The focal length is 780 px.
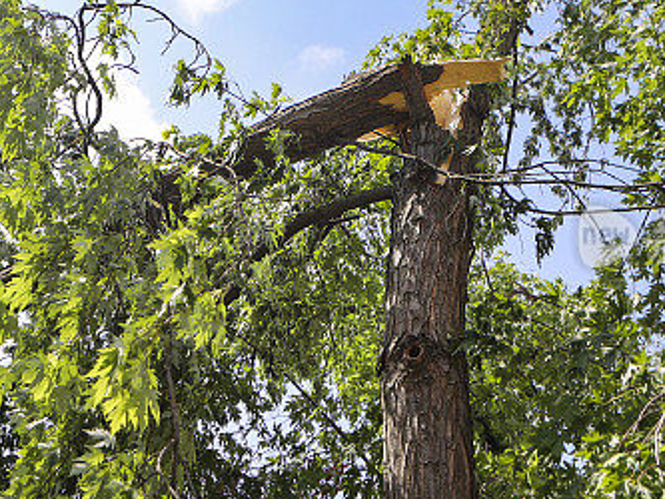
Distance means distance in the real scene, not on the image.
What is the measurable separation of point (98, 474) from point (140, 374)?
0.45 meters

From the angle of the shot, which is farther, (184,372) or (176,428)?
(184,372)

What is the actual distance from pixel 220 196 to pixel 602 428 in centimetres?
189

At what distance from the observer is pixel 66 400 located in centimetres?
296

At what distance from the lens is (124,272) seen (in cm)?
317

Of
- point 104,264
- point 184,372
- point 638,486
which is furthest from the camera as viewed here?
point 184,372

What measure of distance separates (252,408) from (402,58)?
2298 mm

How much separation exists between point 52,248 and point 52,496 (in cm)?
114

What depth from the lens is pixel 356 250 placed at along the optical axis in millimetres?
5124

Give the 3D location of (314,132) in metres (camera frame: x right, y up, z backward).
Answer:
(-0.13, 0.69, -4.65)

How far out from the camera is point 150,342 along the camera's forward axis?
2848 mm

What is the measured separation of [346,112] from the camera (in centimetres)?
456

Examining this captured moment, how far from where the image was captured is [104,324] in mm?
3349

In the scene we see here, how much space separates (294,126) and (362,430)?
1.84 m

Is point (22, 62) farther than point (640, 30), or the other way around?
point (640, 30)

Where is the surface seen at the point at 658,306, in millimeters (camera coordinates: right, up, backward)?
(1538, -272, -4058)

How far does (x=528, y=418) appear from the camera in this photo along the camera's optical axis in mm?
5125

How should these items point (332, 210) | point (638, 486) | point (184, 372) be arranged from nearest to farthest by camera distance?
point (638, 486) → point (184, 372) → point (332, 210)

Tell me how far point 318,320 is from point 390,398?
1.19 metres

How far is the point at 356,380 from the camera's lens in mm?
5468

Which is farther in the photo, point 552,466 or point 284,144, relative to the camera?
point 284,144

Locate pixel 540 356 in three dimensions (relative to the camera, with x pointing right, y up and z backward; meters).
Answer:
(0.99, -0.52, -4.05)

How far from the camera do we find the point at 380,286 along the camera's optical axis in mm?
5309
